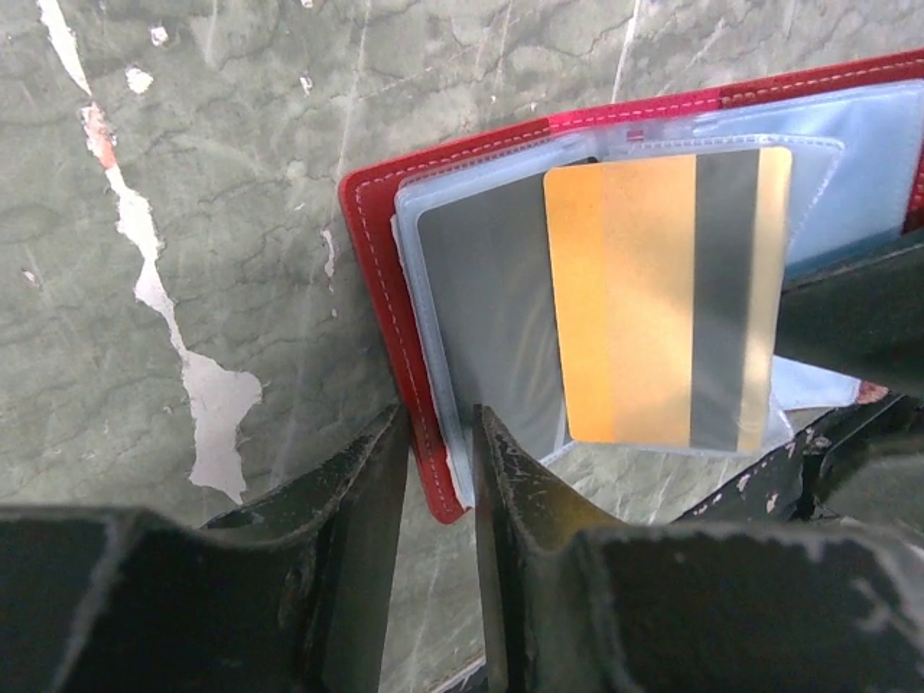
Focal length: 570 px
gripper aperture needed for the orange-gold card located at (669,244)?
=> 5.3cm
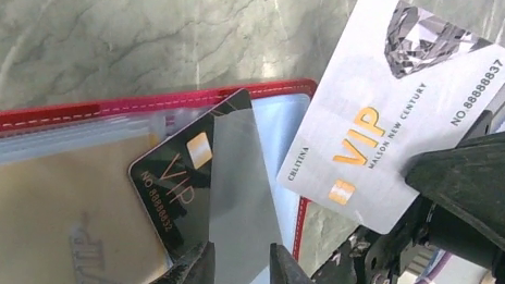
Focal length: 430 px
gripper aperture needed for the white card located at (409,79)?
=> 5.4cm
